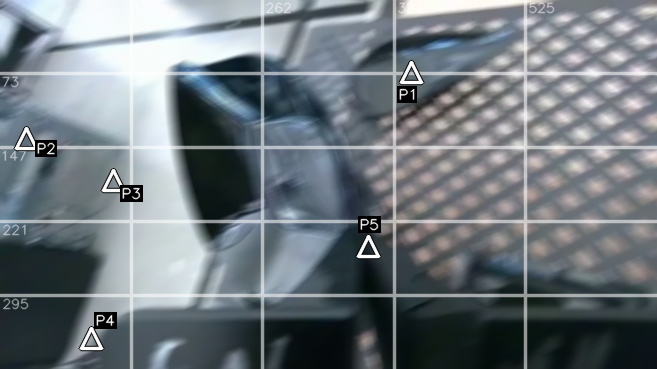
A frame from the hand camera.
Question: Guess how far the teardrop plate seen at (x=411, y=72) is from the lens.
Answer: Around 189 mm.

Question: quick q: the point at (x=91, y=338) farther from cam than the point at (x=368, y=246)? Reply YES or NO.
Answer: YES

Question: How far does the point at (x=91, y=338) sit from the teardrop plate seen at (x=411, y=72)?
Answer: 2276 mm or so.

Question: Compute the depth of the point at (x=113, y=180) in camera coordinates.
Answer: Around 2159 mm.

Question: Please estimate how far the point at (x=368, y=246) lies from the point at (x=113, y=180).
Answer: That's roughly 2521 mm.

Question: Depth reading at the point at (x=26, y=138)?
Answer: Around 1870 mm.

